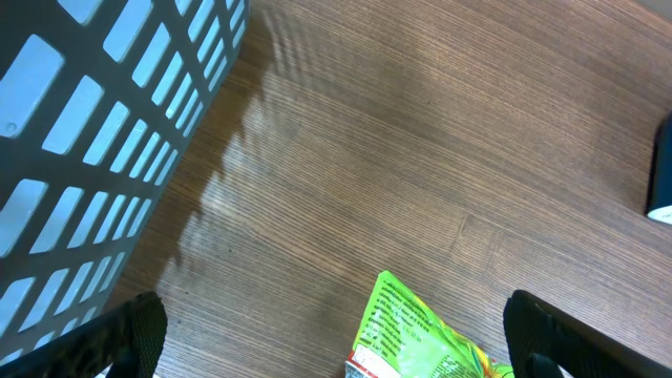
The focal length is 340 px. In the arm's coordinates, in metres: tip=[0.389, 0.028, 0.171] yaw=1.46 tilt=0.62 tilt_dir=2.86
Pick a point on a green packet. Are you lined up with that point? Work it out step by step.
Green packet: at (406, 345)
Going straight down, the gripper lands at: (309, 267)
Error right in the picture ≈ 0.072 m
Error up in the picture ≈ -0.055 m
Picture right, in the arm's axes = (cos(yaw), sin(yaw)) = (cos(1.46), sin(1.46)) = (0.111, 0.994)
Picture up, in the arm's axes = (-sin(yaw), cos(yaw)) = (-0.994, 0.111)
Move = error right × picture right + error up × picture up = 0.072 × (0.111, 0.994) + (-0.055) × (-0.994, 0.111) = (0.063, 0.065) m
New position = tip + move = (0.389, 0.028) + (0.063, 0.065) = (0.452, 0.093) m
Distance to move = √(0.063² + 0.065²) = 0.091 m
Lined up (within 0.02 m)? 0.091 ≥ 0.02, so no
